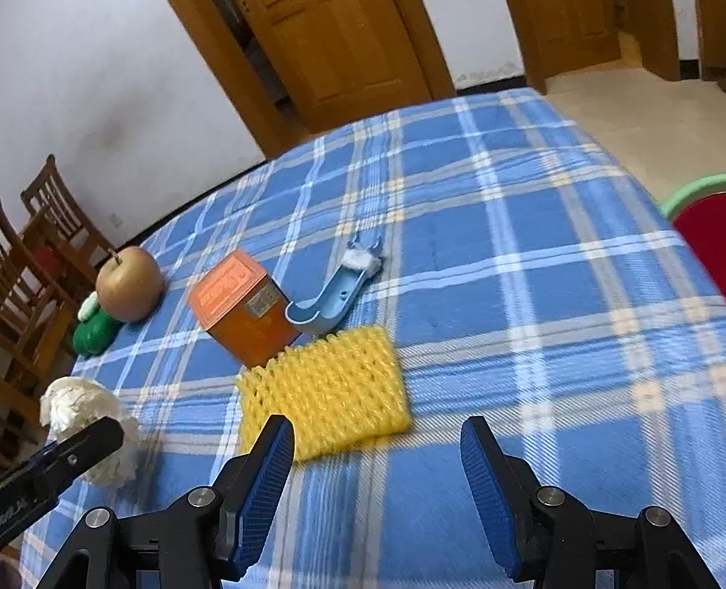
The picture puts point column 571, row 479 at a depth of 10.6 cm.
The estimated depth of point column 188, row 499 from the camera is 7.1 cm.
In the depth comparison of point column 508, row 315 and point column 257, row 214, the closer one is point column 508, row 315.
